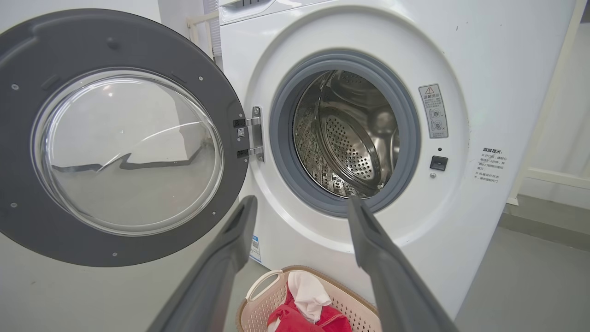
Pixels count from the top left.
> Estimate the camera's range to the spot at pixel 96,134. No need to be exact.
Roughly 38 cm.
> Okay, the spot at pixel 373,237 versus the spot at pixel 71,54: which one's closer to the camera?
The spot at pixel 373,237.
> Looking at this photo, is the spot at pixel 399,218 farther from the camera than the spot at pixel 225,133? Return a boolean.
False
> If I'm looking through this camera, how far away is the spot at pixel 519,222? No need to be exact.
Roughly 96 cm.
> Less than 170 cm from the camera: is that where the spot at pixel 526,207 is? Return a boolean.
True
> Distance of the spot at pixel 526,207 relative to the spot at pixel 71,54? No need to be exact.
Roughly 163 cm.
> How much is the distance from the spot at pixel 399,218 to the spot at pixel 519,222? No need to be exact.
Roughly 95 cm.
